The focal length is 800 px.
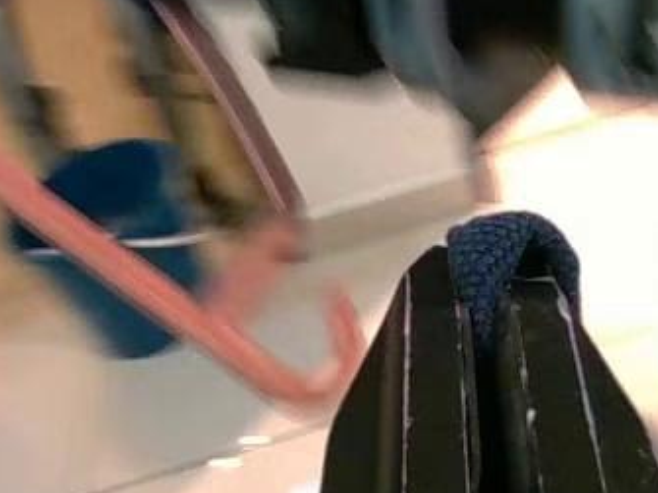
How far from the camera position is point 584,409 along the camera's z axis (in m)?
0.07

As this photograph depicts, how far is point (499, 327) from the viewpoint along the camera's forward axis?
83mm

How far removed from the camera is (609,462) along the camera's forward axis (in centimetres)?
7.0

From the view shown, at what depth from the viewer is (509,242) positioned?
89 mm

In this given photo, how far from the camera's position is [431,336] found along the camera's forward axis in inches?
3.23

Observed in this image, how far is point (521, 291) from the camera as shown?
0.282 ft

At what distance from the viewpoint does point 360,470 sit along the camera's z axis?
0.239ft

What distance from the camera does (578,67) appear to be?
0.16 meters

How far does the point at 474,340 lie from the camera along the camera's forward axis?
8.3 centimetres
